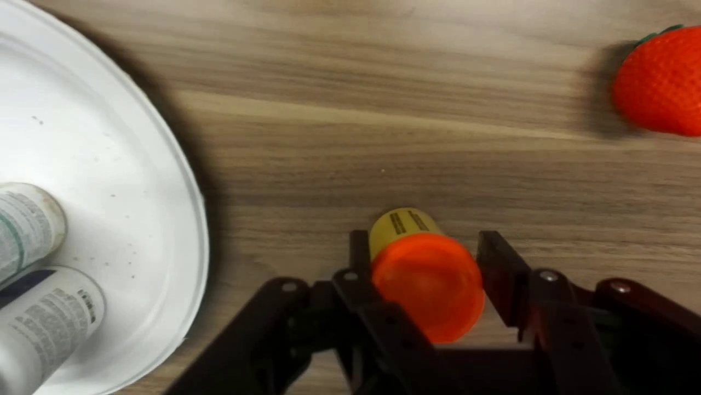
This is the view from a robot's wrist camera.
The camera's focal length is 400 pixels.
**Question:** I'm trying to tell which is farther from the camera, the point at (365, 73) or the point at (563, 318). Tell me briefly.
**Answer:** The point at (365, 73), by depth.

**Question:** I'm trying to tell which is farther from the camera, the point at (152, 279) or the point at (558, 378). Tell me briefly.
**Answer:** The point at (152, 279), by depth.

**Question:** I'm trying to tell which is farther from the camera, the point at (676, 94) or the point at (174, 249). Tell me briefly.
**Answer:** The point at (174, 249), by depth.

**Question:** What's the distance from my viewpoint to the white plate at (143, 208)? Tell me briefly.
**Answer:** Close to 21.0 centimetres.

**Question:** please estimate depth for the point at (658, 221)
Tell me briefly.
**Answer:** Roughly 21.8 centimetres.

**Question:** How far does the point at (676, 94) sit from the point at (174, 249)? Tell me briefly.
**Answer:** They're about 23.1 centimetres apart.

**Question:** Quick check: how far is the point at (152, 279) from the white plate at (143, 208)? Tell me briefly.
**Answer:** Estimated: 4.0 centimetres.

